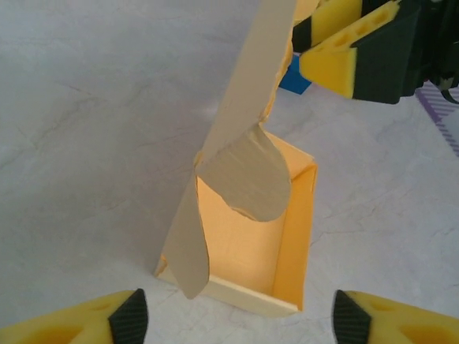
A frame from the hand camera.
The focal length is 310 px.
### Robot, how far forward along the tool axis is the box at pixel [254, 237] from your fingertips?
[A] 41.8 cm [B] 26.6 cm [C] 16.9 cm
C

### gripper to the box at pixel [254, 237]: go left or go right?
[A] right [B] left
A

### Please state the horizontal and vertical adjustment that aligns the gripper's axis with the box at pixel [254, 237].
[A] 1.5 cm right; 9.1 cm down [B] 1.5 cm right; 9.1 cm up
A

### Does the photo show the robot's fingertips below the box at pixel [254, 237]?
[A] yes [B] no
A

